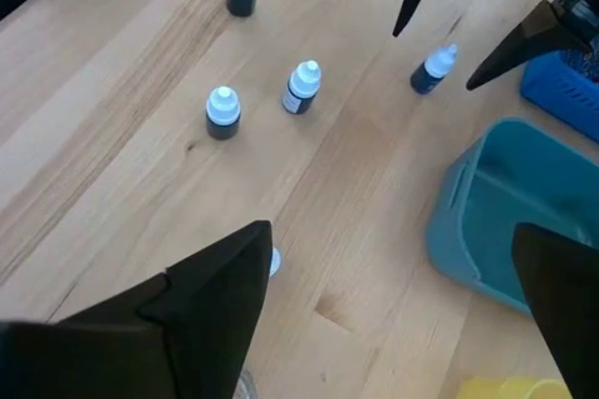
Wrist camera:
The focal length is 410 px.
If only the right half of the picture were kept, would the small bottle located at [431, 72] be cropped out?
No.

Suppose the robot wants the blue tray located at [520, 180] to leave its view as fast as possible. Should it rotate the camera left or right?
Left.

